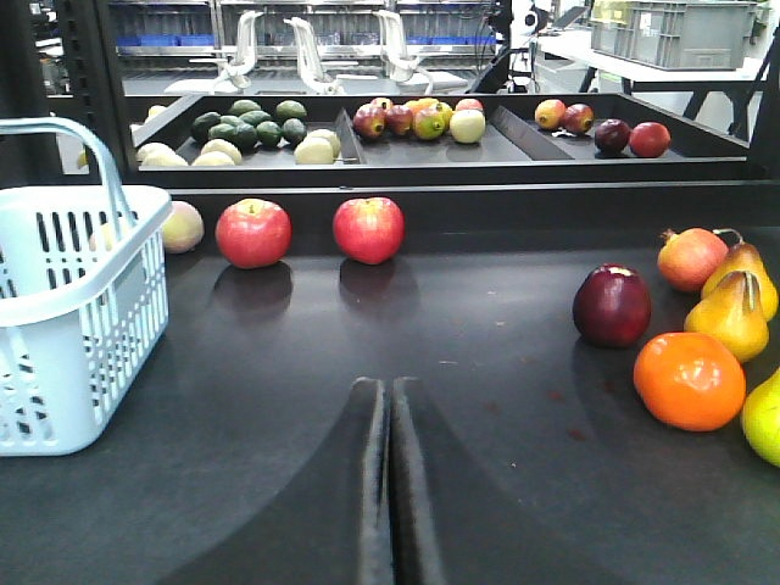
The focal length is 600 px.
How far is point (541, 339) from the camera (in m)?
0.656
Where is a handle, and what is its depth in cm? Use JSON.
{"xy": [82, 131], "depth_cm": 47.4}
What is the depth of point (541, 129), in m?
1.604
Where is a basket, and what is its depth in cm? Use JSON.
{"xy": [82, 289], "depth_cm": 42.9}
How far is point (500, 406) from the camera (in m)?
0.551
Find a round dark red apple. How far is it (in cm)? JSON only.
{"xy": [611, 310], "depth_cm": 60.5}
